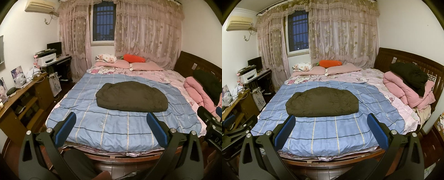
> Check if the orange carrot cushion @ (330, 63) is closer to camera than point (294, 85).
No.
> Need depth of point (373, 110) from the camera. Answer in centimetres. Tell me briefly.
The scene depth at point (373, 110) is 67 cm.
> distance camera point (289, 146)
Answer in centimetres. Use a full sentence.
The estimated depth of point (289, 146) from the camera is 40 cm.
